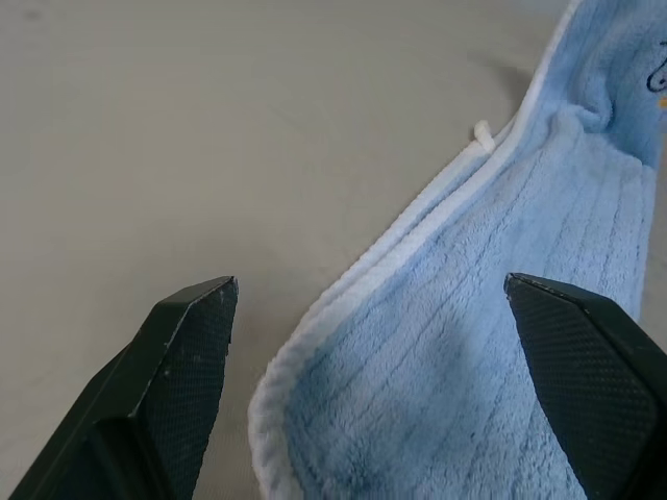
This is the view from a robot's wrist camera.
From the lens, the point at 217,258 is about 14.5 centimeters away.
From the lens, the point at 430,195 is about 18.5 centimeters away.
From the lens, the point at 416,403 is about 11.4 centimeters away.
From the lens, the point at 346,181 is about 18.8 centimeters away.
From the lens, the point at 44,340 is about 11.4 centimeters away.
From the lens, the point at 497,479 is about 10.7 centimeters away.
